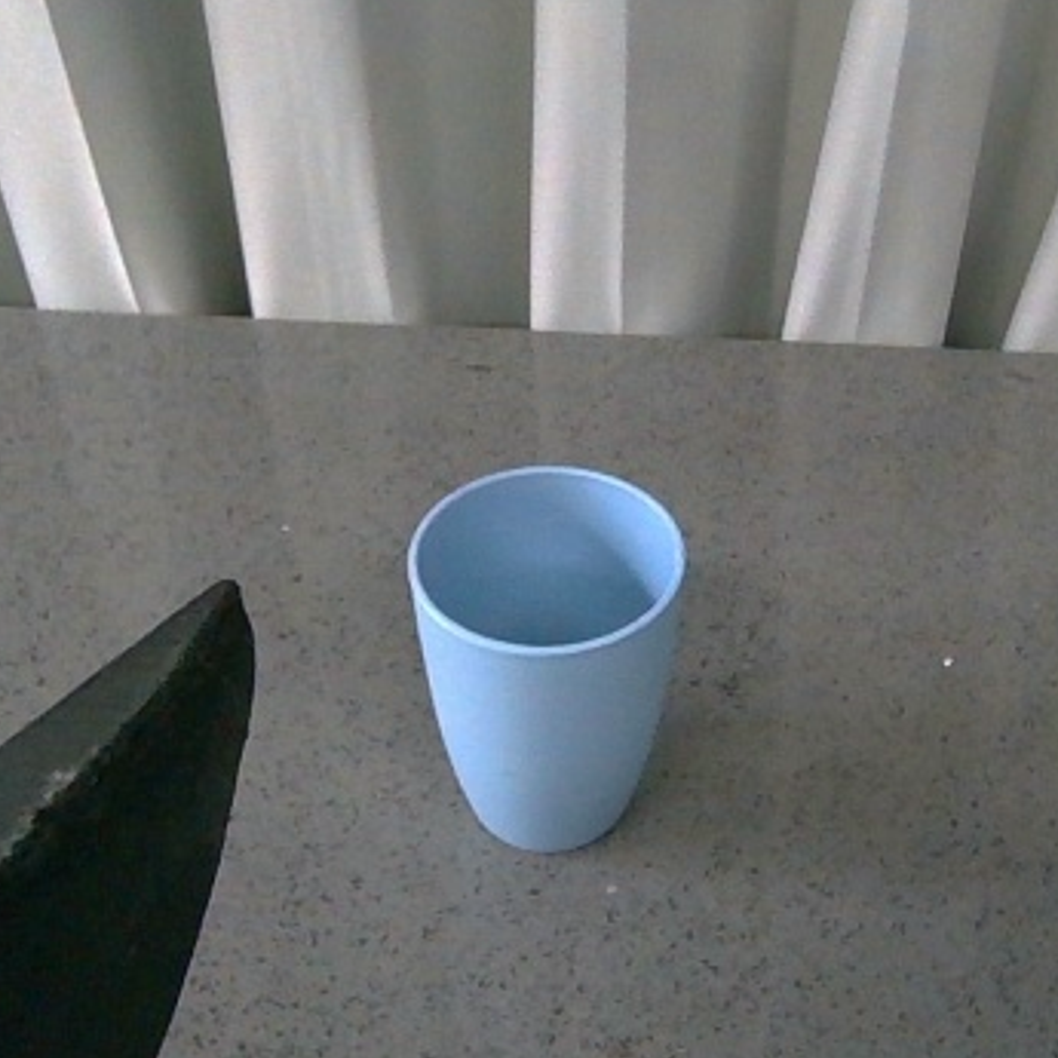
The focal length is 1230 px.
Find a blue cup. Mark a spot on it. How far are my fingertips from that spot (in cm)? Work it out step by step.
Where the fingertips would meet: at (744, 629), depth ≈ 10.2 cm
Blue cup: at (550, 657), depth ≈ 31.0 cm
Ahead = object depth - fingertip depth = 31.0 - 10.2 = 20.8 cm
Right of the fingertips ≈ -3.1 cm
Down from the fingertips ≈ 5.1 cm
Total distance = √(ahead² + right² + down²) = √(20.8² + (-3.1)² + 5.1²) = 21.6 cm
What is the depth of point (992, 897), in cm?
37.2
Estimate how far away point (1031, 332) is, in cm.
64.4
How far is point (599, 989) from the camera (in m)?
0.344
